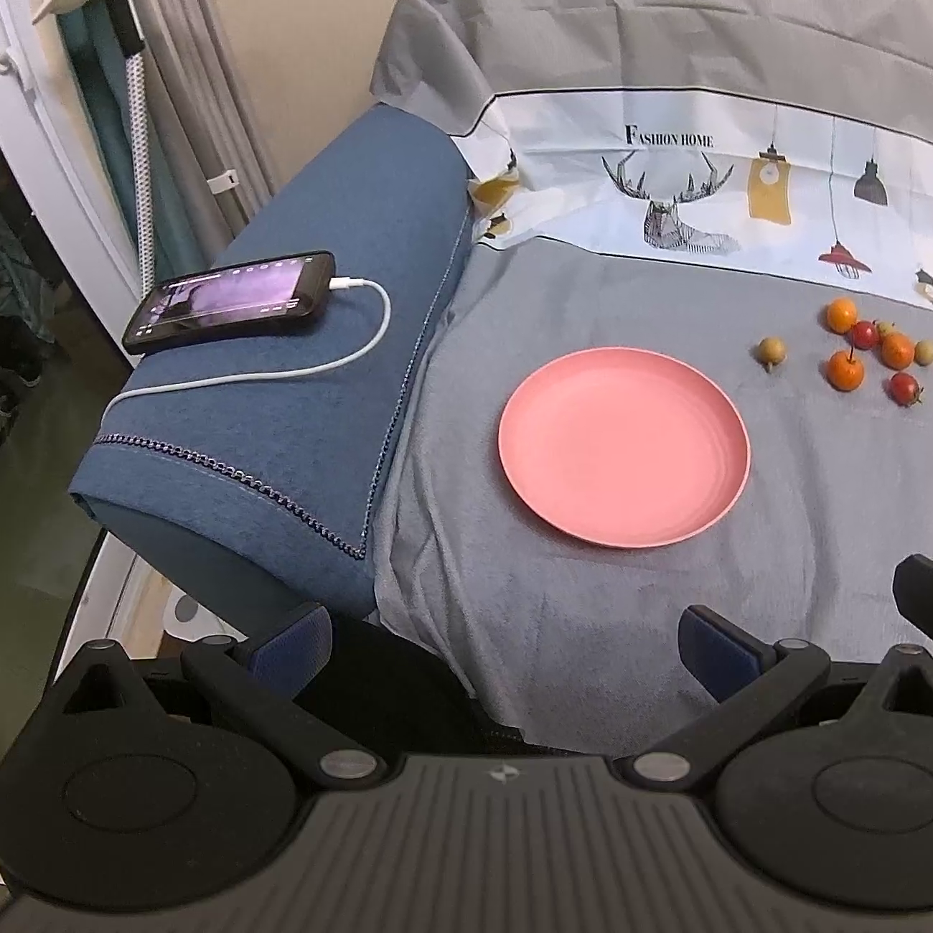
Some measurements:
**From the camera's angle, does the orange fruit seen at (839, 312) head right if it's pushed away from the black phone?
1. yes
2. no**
1. yes

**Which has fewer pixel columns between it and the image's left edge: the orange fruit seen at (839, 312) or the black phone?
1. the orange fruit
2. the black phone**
2. the black phone

